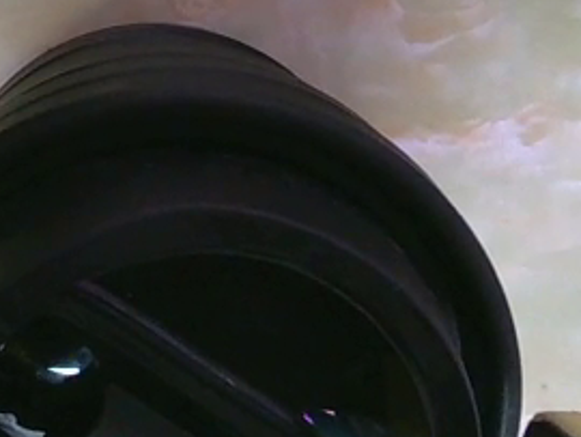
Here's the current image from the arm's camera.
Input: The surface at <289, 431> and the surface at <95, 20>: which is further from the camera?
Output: Of the surface at <289, 431> and the surface at <95, 20>, the one sitting further away is the surface at <95, 20>.
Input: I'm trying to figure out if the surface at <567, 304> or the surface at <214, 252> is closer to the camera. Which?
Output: Looking at the surface at <567, 304> and the surface at <214, 252>, what sits nearer the lens is the surface at <214, 252>.
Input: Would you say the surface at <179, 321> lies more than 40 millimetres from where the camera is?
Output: yes
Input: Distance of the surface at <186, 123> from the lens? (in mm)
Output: Looking through the camera, the surface at <186, 123> is about 99 millimetres away.
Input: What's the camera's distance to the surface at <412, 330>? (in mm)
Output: Along the camera's viewing axis, the surface at <412, 330> is 97 millimetres out.
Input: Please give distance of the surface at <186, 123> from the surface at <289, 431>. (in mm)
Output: Between the surface at <186, 123> and the surface at <289, 431>, the distance is 37 millimetres.
